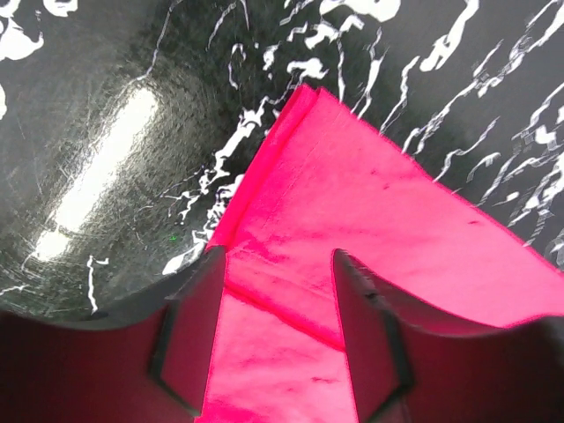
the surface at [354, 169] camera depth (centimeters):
21.1
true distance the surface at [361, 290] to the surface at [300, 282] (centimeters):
13.3
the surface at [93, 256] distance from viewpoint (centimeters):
19.9
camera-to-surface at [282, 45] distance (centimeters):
19.4
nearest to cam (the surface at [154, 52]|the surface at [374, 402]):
surface at [374, 402]
